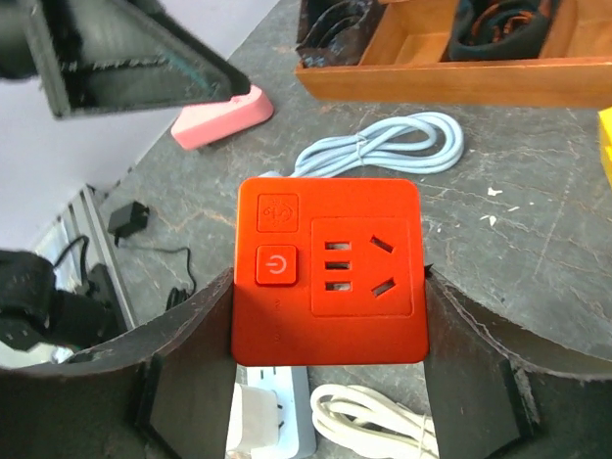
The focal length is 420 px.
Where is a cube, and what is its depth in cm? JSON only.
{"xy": [326, 272], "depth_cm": 12.8}
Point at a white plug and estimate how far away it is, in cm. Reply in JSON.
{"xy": [252, 428], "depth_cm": 28.9}
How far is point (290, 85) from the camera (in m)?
0.540
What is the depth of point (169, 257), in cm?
51.6
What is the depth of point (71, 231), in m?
0.675
